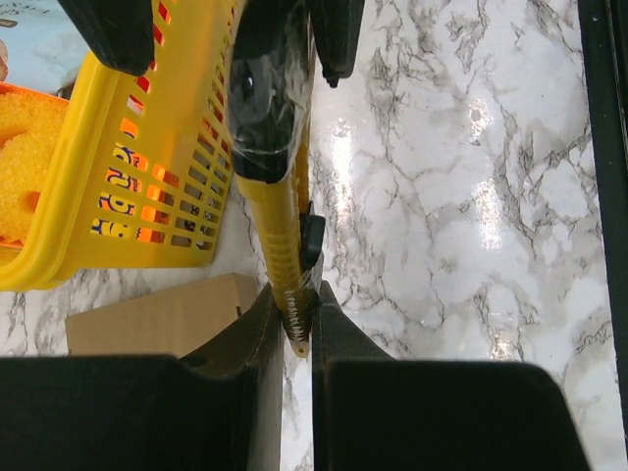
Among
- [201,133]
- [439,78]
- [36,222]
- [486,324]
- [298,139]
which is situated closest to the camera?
[298,139]

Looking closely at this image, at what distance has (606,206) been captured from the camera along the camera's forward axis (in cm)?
36.2

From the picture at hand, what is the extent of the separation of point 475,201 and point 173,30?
30.2cm

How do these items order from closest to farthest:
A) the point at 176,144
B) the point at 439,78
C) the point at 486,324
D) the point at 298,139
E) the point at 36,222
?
the point at 298,139
the point at 36,222
the point at 176,144
the point at 486,324
the point at 439,78

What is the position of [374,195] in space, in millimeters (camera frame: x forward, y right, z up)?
(399, 60, 46)

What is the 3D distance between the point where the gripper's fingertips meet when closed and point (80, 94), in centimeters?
14.2

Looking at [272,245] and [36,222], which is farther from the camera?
[36,222]

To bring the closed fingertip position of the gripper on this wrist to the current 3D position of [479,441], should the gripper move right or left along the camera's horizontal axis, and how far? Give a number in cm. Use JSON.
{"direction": "right", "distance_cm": 1.9}

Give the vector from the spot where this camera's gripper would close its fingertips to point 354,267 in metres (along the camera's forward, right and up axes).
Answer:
(0.240, 0.045, -0.009)

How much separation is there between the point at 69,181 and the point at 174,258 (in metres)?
0.152

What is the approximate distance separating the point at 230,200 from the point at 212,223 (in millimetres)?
50

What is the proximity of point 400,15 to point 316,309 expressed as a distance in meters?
0.432

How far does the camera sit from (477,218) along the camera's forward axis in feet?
1.241

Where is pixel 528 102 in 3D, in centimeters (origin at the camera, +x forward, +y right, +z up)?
(39.0, 21.7, 14.1)

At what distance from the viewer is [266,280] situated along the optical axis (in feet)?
1.324

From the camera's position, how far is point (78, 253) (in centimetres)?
19.1

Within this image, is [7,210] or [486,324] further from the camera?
[486,324]

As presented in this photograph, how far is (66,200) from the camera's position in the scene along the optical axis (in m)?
0.178

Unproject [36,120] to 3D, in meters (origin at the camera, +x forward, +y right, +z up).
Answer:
(0.248, -0.182, 0.078)

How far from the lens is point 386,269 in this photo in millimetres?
384

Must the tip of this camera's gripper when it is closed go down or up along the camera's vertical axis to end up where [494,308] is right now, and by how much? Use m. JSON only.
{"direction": "down", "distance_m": 0.046}

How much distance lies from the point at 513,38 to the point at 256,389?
0.473 meters

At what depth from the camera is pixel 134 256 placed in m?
0.265

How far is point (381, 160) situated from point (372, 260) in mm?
106

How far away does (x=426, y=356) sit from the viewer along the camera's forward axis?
0.364 m

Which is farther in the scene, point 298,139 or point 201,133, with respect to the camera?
point 201,133

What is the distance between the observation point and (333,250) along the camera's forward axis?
15.59 inches
